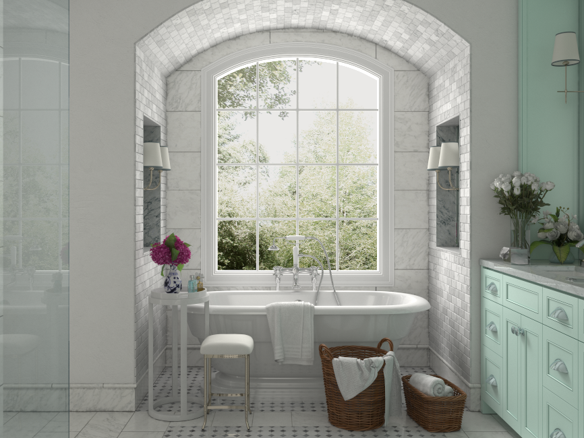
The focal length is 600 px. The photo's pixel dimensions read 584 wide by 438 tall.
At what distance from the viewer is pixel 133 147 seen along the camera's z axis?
442 cm

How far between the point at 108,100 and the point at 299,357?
2.40 m

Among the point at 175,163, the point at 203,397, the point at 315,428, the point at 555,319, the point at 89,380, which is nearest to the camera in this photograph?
the point at 555,319

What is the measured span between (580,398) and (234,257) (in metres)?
8.13

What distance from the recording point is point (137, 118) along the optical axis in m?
4.45

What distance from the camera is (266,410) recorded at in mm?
4528

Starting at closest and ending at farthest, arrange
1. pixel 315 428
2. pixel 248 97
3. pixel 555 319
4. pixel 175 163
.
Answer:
pixel 555 319 → pixel 315 428 → pixel 175 163 → pixel 248 97

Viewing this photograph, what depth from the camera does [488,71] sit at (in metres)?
4.46

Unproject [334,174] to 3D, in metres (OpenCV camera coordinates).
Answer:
(0.77, -0.81, 10.77)

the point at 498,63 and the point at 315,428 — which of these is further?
the point at 498,63

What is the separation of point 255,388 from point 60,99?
2.75 meters

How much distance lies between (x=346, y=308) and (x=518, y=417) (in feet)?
4.58

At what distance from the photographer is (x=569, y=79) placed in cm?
442

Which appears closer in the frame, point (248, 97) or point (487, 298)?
point (487, 298)

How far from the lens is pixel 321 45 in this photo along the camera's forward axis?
5.62 metres

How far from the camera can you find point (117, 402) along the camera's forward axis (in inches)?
176

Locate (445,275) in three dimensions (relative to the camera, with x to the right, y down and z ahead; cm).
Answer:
(131, 49, 517)

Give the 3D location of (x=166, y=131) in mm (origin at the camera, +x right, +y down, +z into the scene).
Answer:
(-1186, -828, 5618)

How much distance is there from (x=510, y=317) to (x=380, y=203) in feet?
6.57

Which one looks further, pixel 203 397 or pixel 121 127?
pixel 203 397

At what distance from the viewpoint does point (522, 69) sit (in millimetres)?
4411

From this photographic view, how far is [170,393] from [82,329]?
941mm

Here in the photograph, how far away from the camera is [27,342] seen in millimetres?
2712
